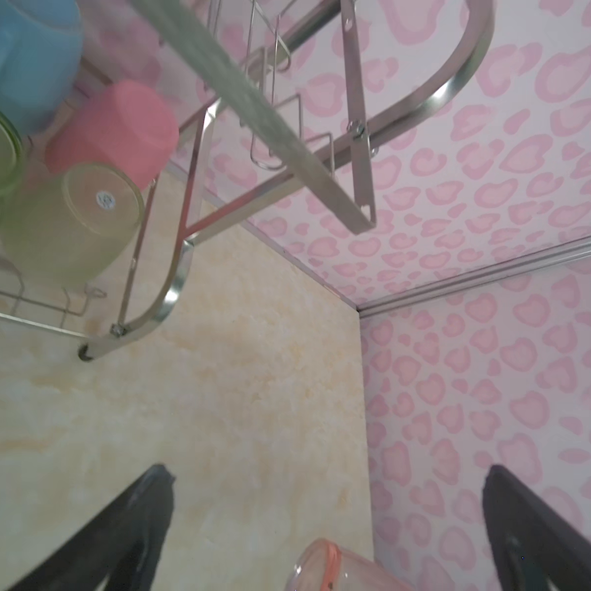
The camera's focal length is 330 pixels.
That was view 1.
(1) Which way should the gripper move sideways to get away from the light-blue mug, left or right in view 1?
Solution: Right
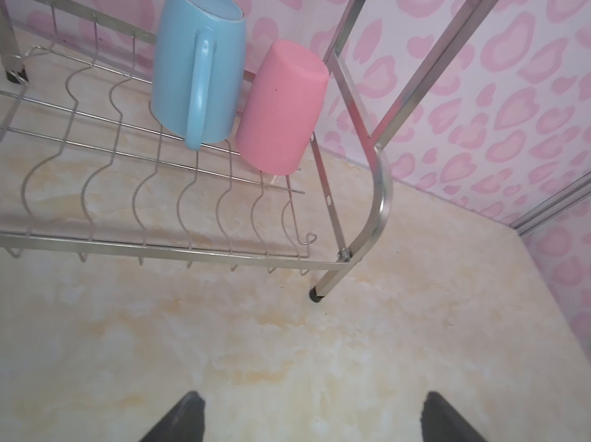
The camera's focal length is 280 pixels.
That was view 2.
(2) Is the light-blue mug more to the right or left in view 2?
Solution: Left
